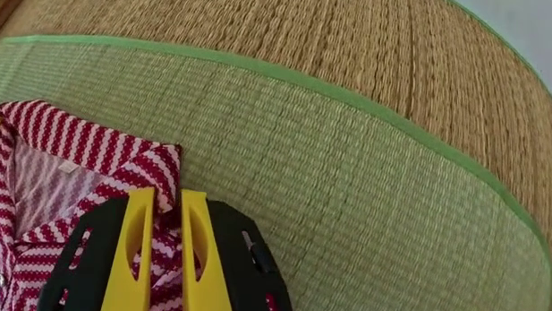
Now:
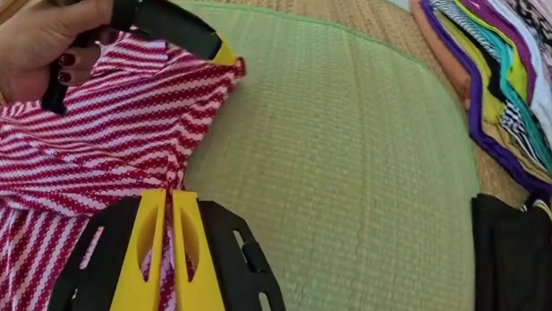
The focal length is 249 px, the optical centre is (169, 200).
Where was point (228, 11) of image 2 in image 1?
[314, 103]
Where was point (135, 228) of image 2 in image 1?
moved
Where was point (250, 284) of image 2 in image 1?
on the gripper
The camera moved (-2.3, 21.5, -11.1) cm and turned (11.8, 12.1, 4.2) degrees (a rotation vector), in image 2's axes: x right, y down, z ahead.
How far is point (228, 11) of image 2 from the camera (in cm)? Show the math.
In image 1: (314, 103)
Lens distortion: too large to triangulate
Depth ≈ 27.2 cm
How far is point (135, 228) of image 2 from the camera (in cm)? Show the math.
In image 1: it moved, so can't triangulate
Depth ≈ 9.4 cm
